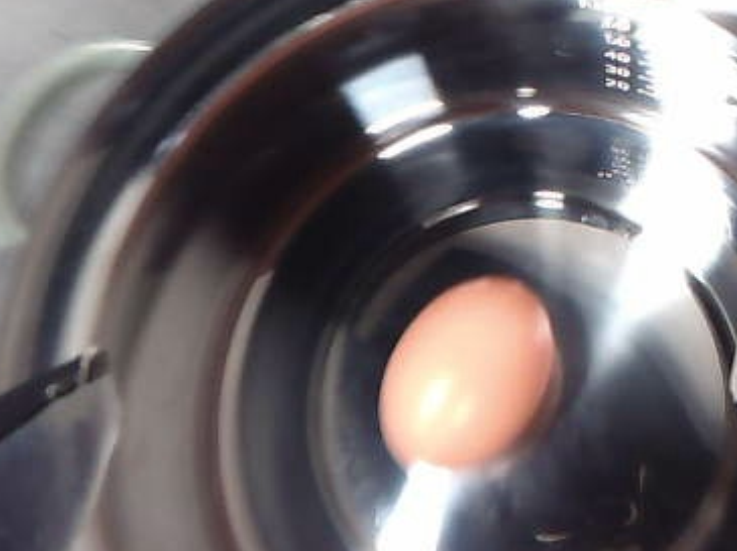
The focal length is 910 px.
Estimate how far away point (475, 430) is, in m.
0.24
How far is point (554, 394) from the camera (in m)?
0.29
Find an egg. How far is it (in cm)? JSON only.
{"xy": [471, 372], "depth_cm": 24.5}
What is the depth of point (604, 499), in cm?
27.5
